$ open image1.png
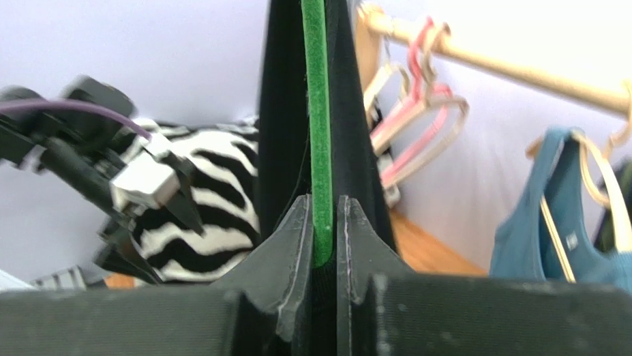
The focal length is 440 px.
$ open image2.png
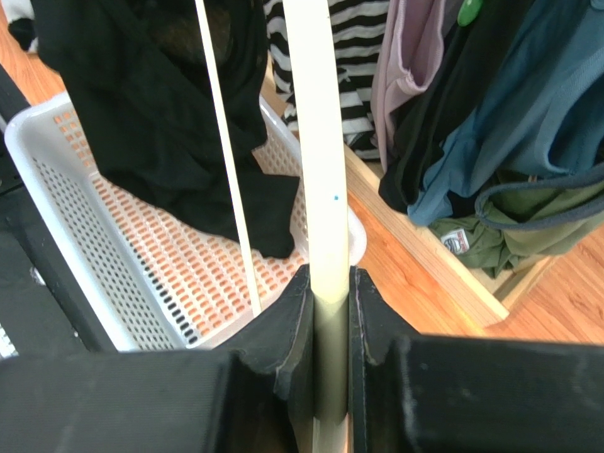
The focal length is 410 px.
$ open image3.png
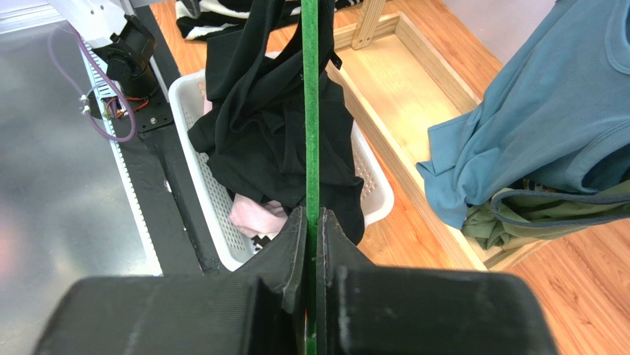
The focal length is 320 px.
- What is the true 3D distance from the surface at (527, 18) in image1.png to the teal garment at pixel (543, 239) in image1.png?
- About 42.6 cm
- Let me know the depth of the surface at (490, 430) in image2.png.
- About 2.9 cm
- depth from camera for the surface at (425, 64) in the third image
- About 72.4 cm
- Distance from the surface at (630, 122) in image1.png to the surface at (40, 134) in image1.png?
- About 59.8 cm
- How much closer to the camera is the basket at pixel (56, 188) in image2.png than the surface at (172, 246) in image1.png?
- 43.6 cm
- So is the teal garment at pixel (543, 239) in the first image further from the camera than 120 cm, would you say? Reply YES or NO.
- NO
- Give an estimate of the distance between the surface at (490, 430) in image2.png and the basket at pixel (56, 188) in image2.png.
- About 52.0 cm
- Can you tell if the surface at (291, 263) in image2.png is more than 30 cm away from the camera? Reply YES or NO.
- YES
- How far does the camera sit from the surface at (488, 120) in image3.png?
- About 52.1 cm
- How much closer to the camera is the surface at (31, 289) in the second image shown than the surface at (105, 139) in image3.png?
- 9.6 cm
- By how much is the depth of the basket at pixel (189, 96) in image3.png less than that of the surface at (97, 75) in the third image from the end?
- 29.7 cm
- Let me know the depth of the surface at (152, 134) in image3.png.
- About 59.0 cm
